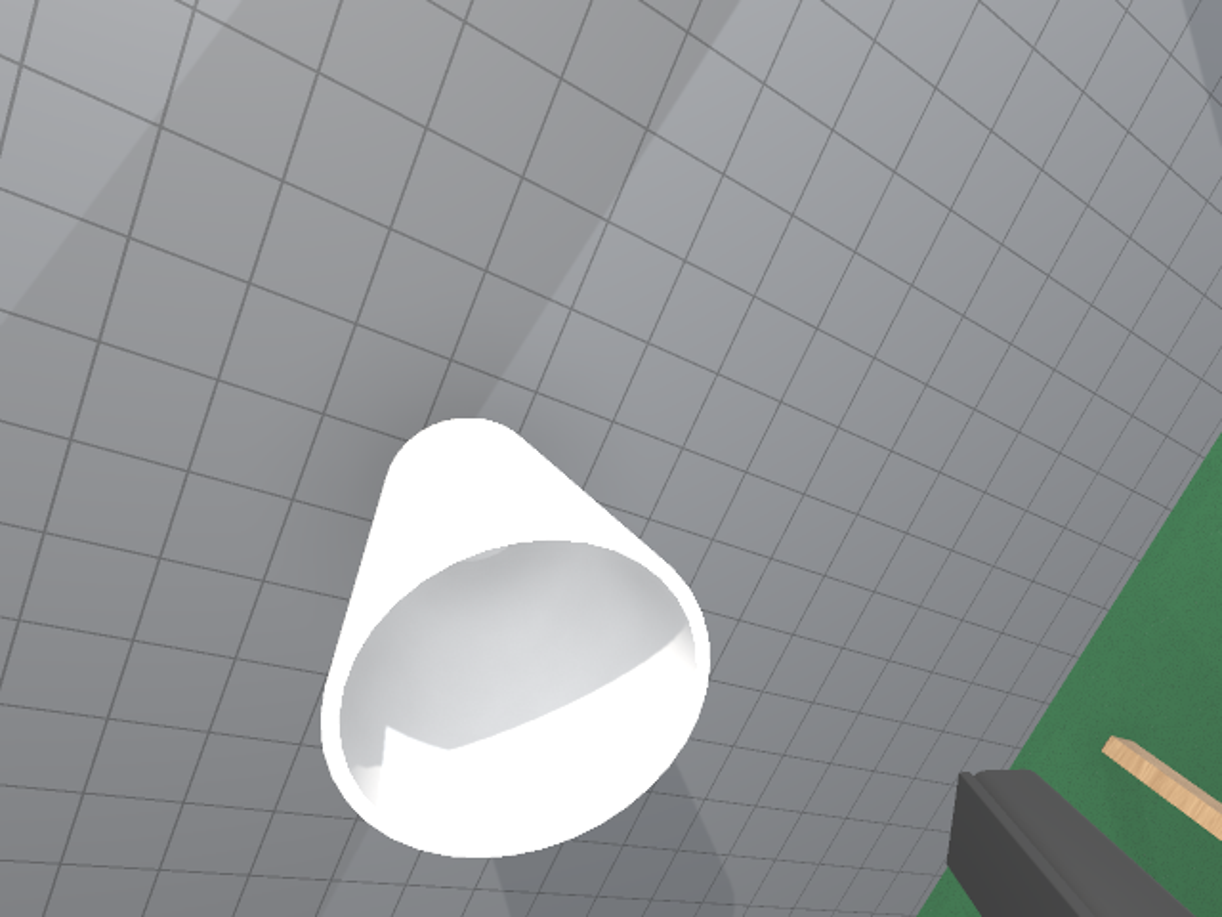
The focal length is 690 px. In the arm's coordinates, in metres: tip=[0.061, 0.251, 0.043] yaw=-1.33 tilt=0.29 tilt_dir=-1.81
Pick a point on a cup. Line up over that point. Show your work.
Cup: at (505, 654)
Going straight down, the gripper lands at: (422, 477)
Offset right in the picture ≈ 0.018 m
Offset up in the picture ≈ -0.051 m
Picture right, in the arm's axes = (cos(yaw), sin(yaw)) = (cos(-1.33), sin(-1.33)) = (0.238, -0.971)
Picture up, in the arm's axes = (-sin(yaw), cos(yaw)) = (0.971, 0.238)
Move = offset right · picture right + offset up · picture up = 0.018 · (0.238, -0.971) + (-0.051) · (0.971, 0.238) = (-0.045, -0.030) m
New position = tip + move = (0.061, 0.251) + (-0.045, -0.030) = (0.016, 0.221) m
Distance to move = √((-0.045)² + (-0.030)²) = 0.054 m
Already lined up (within 0.02 m)? 0.054 ≥ 0.02, so no
